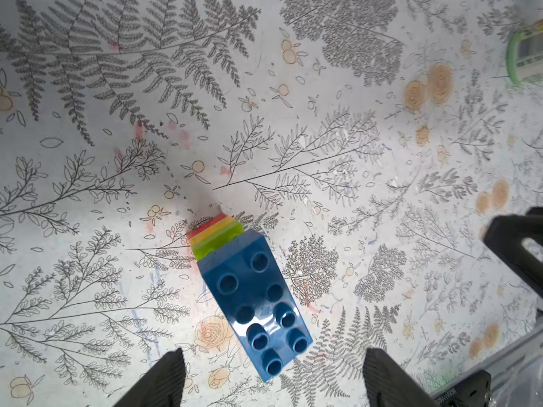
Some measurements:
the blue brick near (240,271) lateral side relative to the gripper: left
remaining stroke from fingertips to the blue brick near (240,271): 0.024 m
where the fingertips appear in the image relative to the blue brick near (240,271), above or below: below
